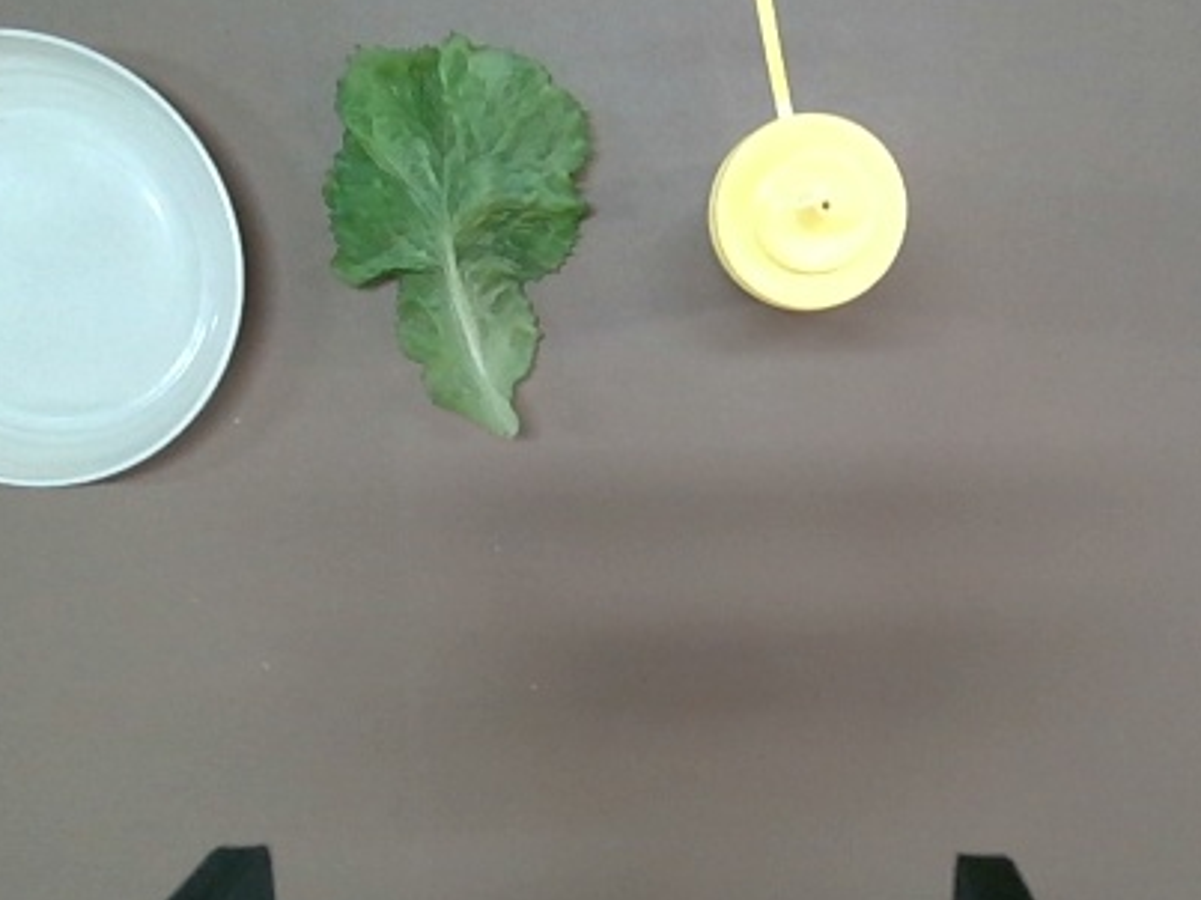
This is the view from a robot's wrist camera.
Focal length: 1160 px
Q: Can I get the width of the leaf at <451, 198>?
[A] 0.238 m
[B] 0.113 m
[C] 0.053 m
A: [B]
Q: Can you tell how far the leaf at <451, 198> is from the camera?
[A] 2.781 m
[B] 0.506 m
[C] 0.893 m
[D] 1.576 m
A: [B]
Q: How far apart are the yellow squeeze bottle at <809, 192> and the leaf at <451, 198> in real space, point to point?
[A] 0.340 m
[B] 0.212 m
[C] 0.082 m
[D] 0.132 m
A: [B]
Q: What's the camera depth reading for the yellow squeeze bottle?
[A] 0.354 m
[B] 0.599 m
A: [A]
